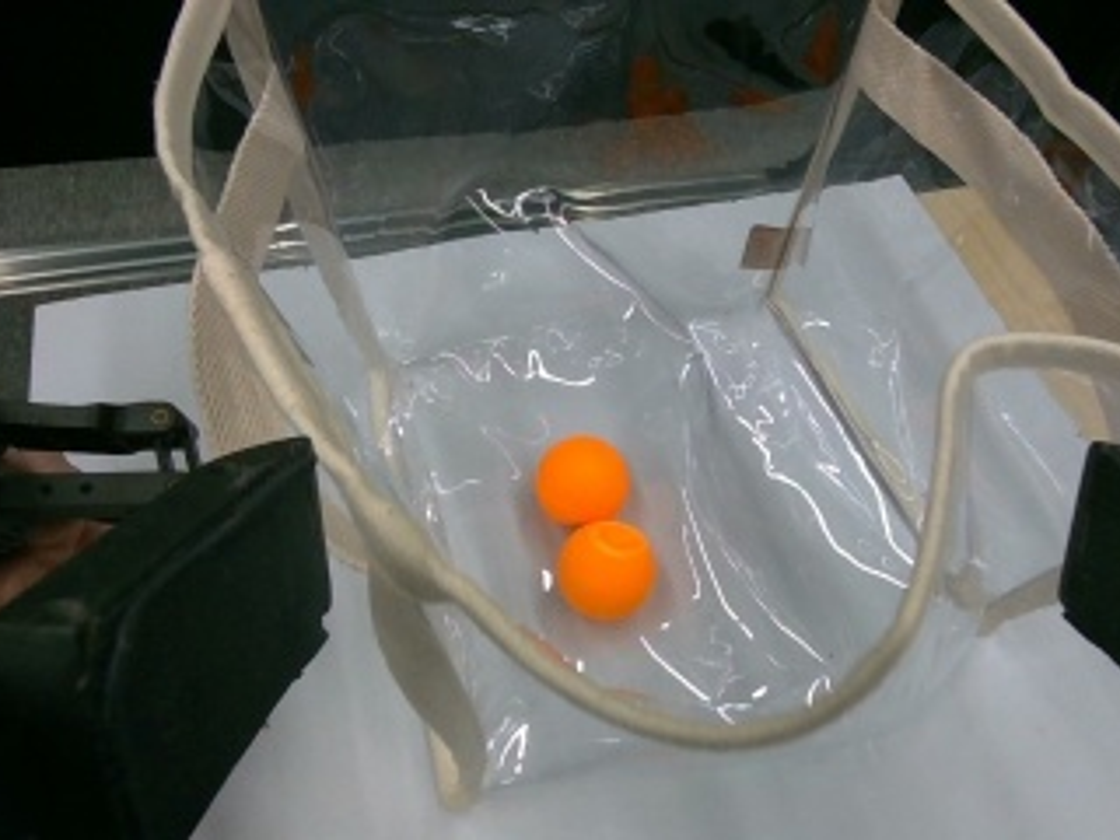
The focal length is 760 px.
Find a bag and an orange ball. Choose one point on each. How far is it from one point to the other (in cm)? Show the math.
Bag: at (761, 271), depth ≈ 40.3 cm
Orange ball: at (607, 561), depth ≈ 30.2 cm
Gap across the image ≈ 15.6 cm
Depth gap = 40.3 − 30.2 = 10.1 cm
Distance = √(gap across the image² + depth gap²) = √(15.6² + 10.1²) = 18.6 cm
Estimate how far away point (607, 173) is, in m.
0.365
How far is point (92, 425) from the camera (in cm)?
21.7
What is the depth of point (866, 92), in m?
0.285
